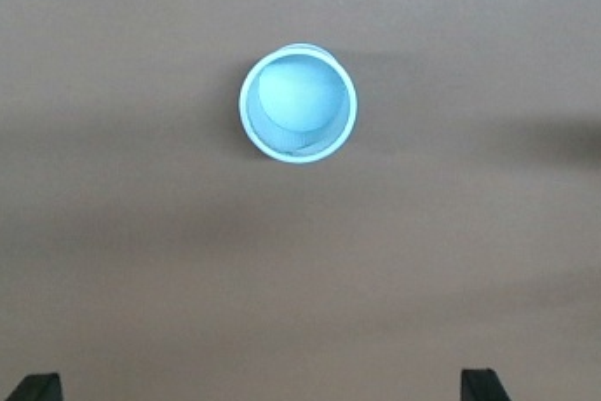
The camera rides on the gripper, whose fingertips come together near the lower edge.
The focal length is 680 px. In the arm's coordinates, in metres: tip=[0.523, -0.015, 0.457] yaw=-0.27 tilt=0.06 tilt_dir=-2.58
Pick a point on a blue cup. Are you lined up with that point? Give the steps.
Blue cup: pixel (297, 103)
Going straight down, the gripper lands at: (312, 122)
Error right in the picture ≈ -0.014 m
Error up in the picture ≈ 0.017 m
Picture right, in the arm's axes = (cos(yaw), sin(yaw)) = (cos(-0.27), sin(-0.27)) = (0.964, -0.267)
Picture up, in the arm's axes = (-sin(yaw), cos(yaw)) = (0.267, 0.964)
Move = error right · picture right + error up · picture up = -0.014 · (0.964, -0.267) + 0.017 · (0.267, 0.964) = (-0.009, 0.020) m
New position = tip + move = (0.523, -0.015) + (-0.009, 0.020) = (0.514, 0.005) m
Distance to move = √((-0.009)² + 0.020²) = 0.022 m
Lined up (within 0.02 m)? 0.022 ≥ 0.02, so no
